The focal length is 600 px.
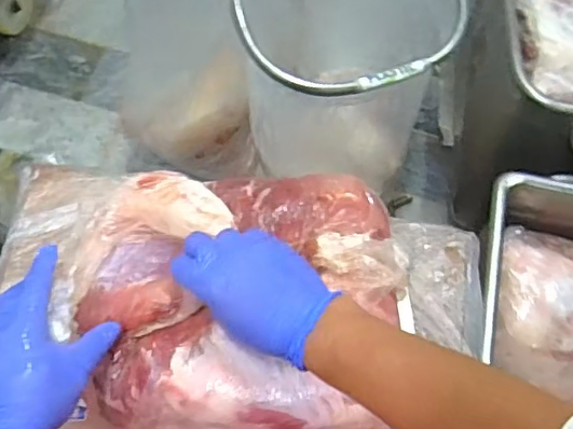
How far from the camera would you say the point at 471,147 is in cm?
126.2

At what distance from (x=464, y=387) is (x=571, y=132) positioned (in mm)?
719

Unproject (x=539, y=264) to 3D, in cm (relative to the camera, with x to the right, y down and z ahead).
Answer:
(40.6, 8.3, 94.2)

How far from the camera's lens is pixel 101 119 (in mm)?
1684

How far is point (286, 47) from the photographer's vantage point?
1128 millimetres

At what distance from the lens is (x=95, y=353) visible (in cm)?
49.6

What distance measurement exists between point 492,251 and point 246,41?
458mm

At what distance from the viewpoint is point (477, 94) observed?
120.7 cm

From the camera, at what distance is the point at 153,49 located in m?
1.23

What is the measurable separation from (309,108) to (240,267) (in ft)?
1.61

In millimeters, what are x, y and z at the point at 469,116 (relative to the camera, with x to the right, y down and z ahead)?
(383, -197, 1258)

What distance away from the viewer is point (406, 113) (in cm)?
107.6

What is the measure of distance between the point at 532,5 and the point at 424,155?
2.082ft

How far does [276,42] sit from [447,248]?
50.3 centimetres

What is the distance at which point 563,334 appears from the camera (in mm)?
901

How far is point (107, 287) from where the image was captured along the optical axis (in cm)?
56.0

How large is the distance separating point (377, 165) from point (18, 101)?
1.03 m

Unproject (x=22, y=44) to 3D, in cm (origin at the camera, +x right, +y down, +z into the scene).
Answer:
(-71.7, -45.4, 174.8)
